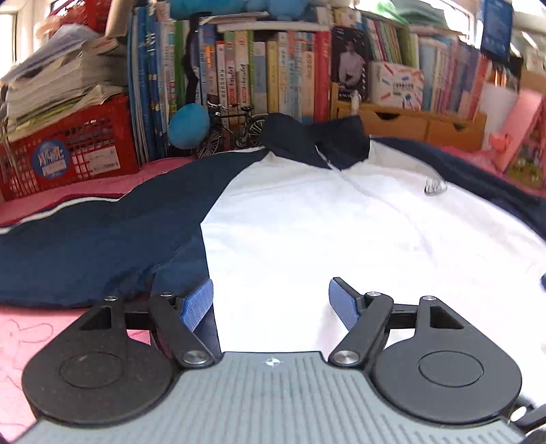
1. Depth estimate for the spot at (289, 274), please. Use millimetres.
roughly 184 millimetres
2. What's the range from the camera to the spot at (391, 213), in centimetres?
roughly 24.7 centimetres
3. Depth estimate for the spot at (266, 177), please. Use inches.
roughly 11.8 inches
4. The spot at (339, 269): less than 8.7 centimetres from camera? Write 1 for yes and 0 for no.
0
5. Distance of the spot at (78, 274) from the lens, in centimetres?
roughly 17.7 centimetres
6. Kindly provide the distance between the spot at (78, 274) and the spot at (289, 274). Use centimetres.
roughly 18.7 centimetres
